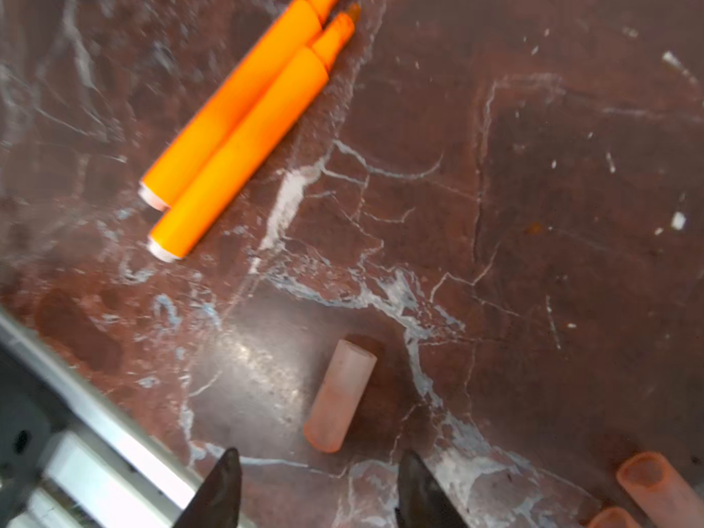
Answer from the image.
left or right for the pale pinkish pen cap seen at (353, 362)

right

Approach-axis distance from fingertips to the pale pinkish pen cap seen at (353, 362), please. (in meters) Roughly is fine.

0.04 m

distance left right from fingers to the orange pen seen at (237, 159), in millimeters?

29 mm to the left

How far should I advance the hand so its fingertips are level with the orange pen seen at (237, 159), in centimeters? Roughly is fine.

8 cm

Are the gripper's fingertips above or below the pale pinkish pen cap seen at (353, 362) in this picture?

below

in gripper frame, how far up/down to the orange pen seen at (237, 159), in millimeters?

62 mm up

